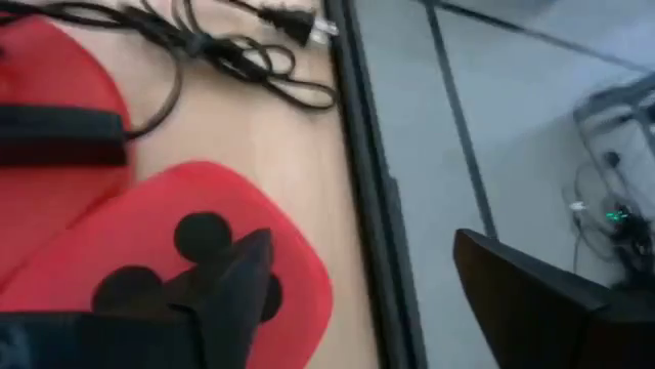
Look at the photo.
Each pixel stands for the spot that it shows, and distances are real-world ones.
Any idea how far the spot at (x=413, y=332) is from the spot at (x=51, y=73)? 222 mm
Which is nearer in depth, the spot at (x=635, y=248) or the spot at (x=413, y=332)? The spot at (x=413, y=332)
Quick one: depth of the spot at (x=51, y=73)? 141 mm
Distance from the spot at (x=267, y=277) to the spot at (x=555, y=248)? 1844 mm
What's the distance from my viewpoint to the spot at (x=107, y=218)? 96 mm
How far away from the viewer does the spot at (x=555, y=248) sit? 1565 mm
